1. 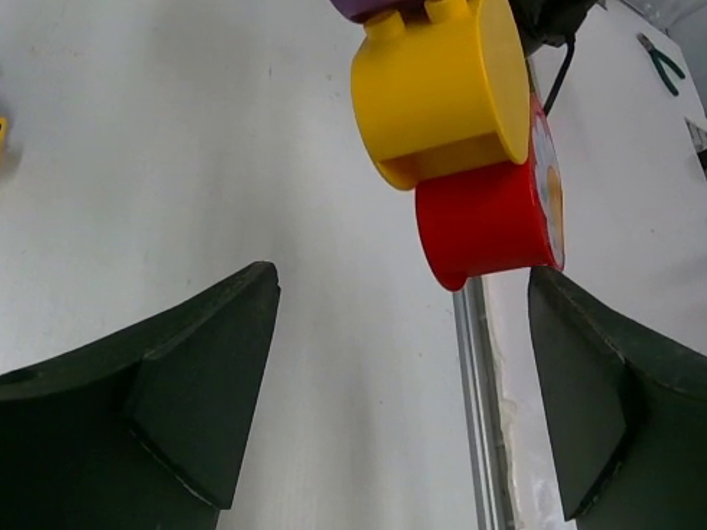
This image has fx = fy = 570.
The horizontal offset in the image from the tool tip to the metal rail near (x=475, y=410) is 4.4 centimetres to the right.
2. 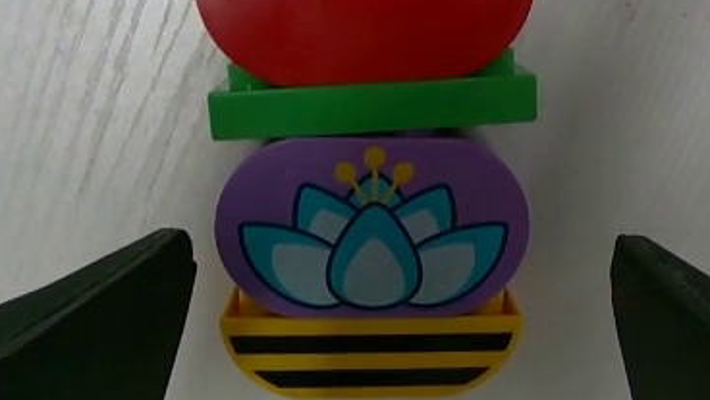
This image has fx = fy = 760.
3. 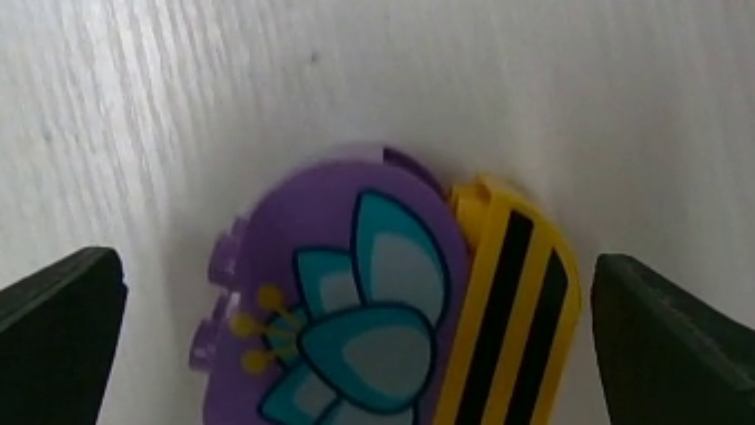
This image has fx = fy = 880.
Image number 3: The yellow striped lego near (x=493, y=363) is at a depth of 15.0 centimetres.
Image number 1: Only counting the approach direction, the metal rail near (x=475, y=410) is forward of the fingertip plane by 6.7 centimetres.
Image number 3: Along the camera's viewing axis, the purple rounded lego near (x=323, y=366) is 14.6 centimetres out.
